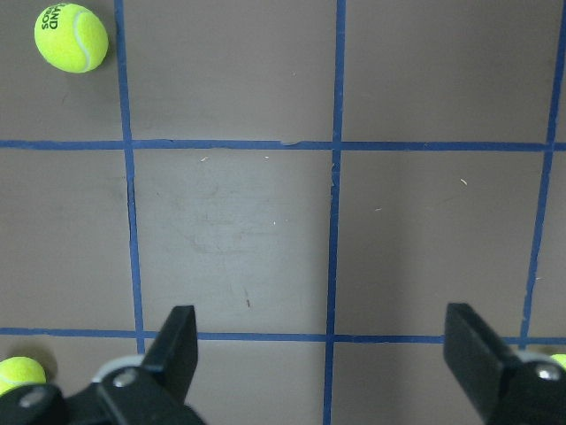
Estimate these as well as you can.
The 3D distance between point column 539, row 343 and point column 447, row 317 comes to 48 cm.
The z-distance from the camera to point column 539, row 343 is 52 cm.
Looking through the camera, point column 505, row 256 is about 50 cm away.
